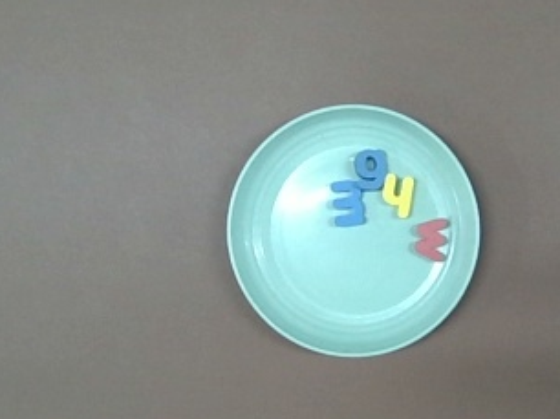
the pale mint-green round plate width, estimated ... 0.199 m
distance camera to the pale mint-green round plate ... 0.584 m
